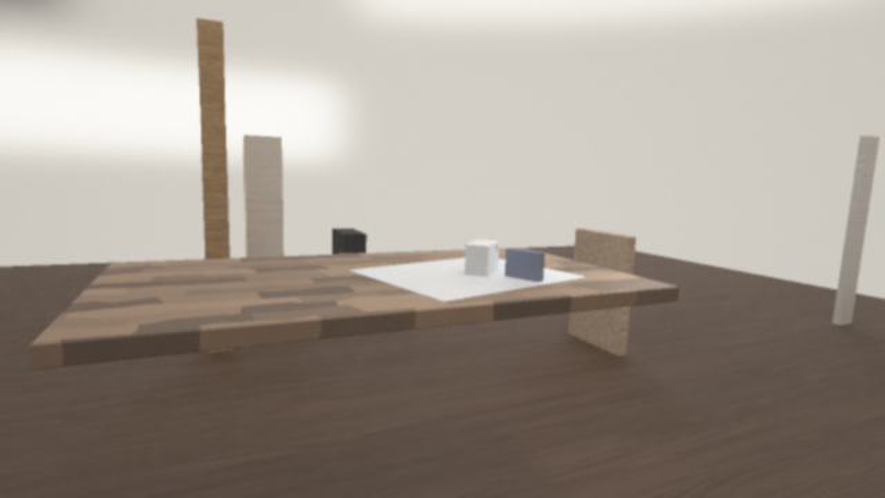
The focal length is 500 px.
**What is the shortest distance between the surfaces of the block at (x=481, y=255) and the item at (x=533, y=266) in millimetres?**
29

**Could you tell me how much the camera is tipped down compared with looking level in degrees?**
8

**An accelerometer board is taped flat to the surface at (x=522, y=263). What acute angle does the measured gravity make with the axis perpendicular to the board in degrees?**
90

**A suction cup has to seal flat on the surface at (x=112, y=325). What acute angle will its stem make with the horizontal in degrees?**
90

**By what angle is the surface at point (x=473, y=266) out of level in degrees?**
90

